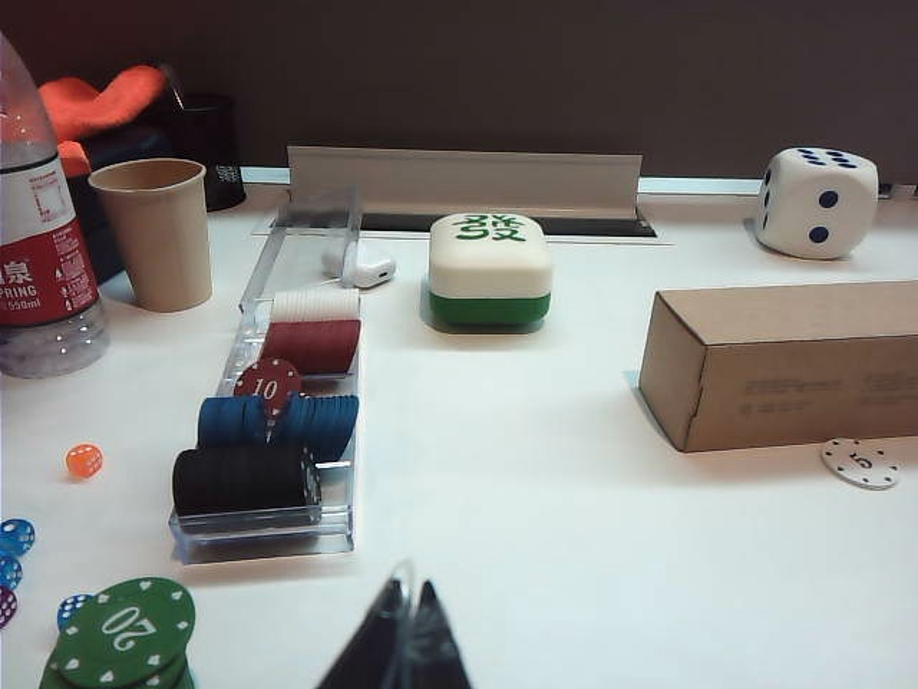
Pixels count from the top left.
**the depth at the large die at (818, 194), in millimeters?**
That's 566 mm.

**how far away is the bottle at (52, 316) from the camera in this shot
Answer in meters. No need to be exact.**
The camera is 0.39 m from the bottle at (52, 316).

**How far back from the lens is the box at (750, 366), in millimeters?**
About 334 mm.

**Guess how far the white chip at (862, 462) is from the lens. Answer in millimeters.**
351 mm, roughly.

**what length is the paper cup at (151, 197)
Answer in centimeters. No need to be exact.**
Probably 11 cm.

